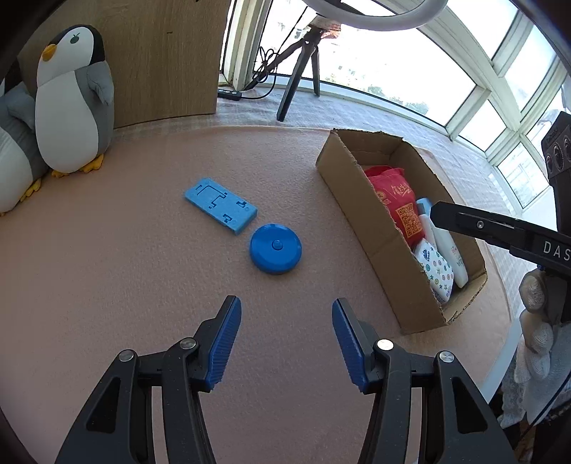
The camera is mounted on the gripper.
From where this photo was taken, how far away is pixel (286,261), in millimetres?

200 millimetres

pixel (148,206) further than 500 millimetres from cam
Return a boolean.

False

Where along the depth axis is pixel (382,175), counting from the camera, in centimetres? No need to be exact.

25 centimetres

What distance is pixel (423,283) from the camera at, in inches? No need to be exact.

7 inches

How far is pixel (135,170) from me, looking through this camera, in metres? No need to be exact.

0.22 metres

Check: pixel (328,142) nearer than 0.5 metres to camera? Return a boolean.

True

